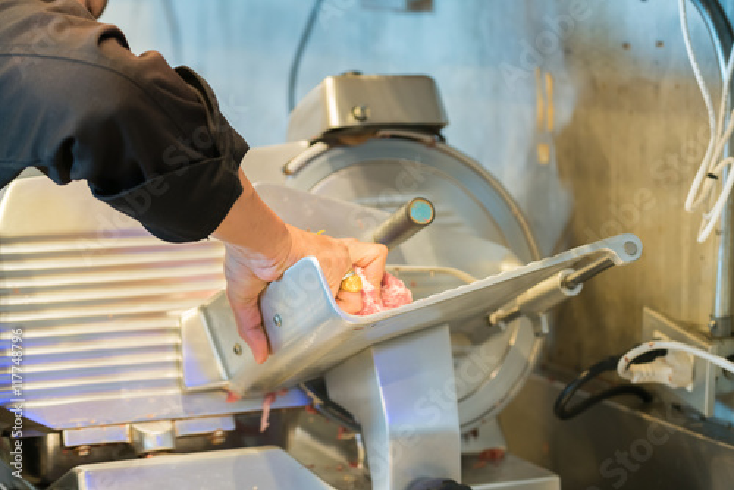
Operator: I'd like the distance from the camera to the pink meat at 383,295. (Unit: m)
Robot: Roughly 1.096 metres from the viewpoint.
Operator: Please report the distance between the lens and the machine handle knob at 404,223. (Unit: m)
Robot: About 1.087 metres.
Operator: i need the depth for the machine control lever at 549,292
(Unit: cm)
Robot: Depth: 116.6 centimetres.
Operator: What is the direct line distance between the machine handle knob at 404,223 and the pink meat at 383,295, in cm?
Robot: Roughly 6.9 centimetres in a straight line.
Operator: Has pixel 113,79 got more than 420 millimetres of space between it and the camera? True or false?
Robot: True.
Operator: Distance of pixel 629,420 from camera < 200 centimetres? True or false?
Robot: True.
